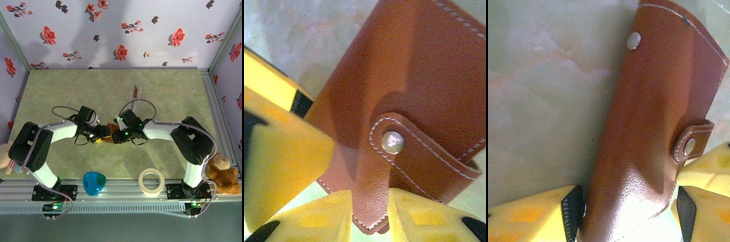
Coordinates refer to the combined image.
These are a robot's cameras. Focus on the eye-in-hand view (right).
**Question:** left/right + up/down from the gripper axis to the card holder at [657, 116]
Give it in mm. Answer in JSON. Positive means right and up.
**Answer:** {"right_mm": 11, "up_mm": 35}

